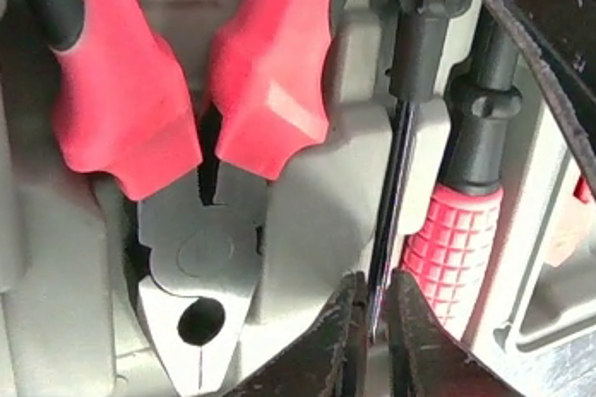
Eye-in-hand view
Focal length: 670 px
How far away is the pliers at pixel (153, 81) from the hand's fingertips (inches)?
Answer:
roughly 2.8 in
